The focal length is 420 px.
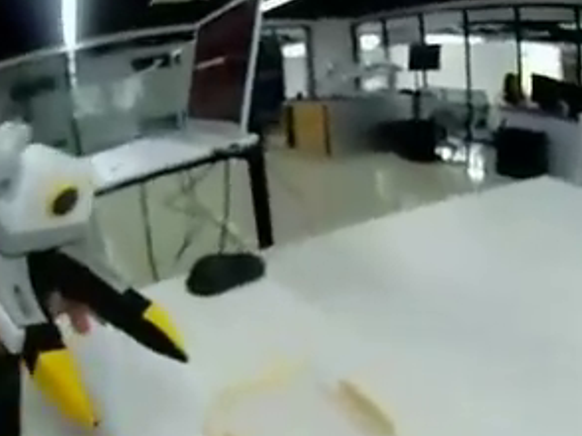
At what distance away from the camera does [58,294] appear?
0.943 ft

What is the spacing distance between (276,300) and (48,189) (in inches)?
11.36

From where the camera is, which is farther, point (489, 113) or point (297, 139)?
point (297, 139)

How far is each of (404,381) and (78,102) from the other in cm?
571.8

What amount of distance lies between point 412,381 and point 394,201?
3.062 meters

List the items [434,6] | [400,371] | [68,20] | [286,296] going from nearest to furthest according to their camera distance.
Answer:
[400,371], [286,296], [68,20], [434,6]

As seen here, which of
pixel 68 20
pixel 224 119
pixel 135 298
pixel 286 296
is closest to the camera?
pixel 135 298

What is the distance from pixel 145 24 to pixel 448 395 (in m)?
5.853

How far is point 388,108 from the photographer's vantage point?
4.949m

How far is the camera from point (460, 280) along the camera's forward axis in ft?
1.568

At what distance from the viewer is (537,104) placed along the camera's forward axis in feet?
12.626

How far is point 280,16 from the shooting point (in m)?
5.469

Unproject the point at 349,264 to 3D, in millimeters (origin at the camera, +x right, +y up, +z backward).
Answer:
(77, -60, -545)

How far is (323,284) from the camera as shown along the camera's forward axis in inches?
19.46

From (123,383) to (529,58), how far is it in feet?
18.740

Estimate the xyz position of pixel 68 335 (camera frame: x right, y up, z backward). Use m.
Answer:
(-0.261, -0.129, -0.426)

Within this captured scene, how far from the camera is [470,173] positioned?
4.058 meters

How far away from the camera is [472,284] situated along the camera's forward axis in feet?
1.533

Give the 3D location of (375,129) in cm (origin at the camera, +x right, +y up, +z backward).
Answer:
(101.2, 109.2, -497.7)

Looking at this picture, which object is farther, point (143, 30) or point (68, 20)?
point (143, 30)

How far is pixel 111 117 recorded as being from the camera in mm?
5091

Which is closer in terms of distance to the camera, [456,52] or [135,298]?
[135,298]

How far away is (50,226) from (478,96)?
5407mm
